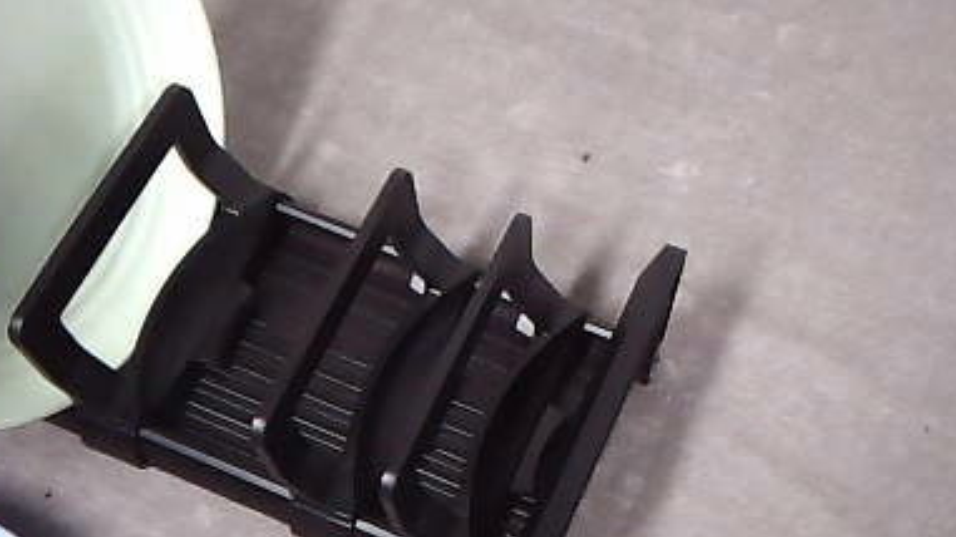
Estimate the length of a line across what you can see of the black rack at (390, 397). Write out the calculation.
True span ≈ 17.9 cm
Opposite edges: (76, 220), (603, 442)
Span in the image = √((603 - 76)² + (442 - 220)²) = 572 px
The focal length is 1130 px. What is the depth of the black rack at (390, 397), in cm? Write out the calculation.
Depth = focal length × true span / span in the image = 1130 × 17.9 / 572 = 35.4 cm
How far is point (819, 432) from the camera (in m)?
0.412
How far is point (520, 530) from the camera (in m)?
0.379
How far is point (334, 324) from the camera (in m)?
0.351
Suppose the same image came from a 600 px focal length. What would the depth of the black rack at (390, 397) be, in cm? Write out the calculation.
Depth = focal length × true span / span in the image = 600 × 17.9 / 572 = 18.8 cm
